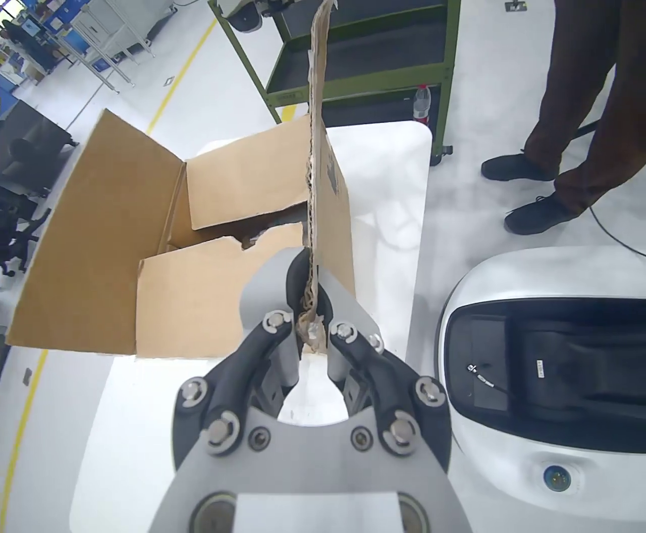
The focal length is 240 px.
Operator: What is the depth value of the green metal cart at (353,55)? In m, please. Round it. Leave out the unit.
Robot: 0.89
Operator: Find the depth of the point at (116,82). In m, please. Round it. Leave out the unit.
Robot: 2.88
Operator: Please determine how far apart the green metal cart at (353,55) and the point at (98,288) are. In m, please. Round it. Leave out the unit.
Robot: 1.13
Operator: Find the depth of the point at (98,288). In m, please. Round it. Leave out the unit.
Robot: 0.27
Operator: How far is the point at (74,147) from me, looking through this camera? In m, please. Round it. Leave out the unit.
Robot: 2.64
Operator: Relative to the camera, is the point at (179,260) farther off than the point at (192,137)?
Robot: Nope
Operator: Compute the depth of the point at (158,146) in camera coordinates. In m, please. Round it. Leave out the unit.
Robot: 0.33
